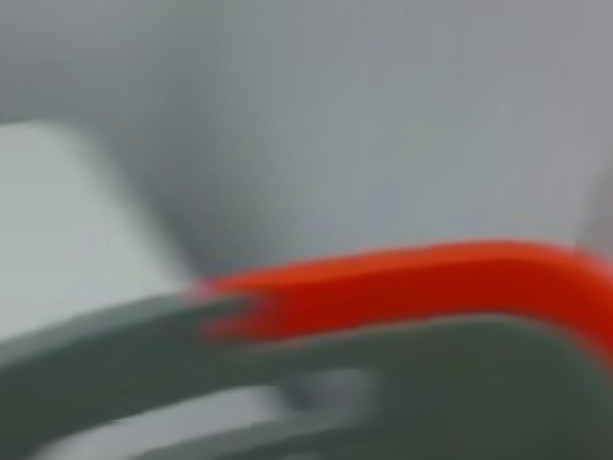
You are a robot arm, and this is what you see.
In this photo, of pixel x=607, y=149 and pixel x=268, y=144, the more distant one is pixel x=268, y=144.
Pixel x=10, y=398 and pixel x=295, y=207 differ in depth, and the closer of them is pixel x=10, y=398.
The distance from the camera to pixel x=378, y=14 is seventy-one centimetres.
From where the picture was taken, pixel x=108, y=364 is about thirty-eight centimetres away.
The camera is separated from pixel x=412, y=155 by sixty-nine centimetres.
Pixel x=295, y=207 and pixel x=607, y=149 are thirty centimetres apart.
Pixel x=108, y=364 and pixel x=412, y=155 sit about thirty-four centimetres from each other.
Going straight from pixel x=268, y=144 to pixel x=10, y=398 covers forty-seven centimetres.
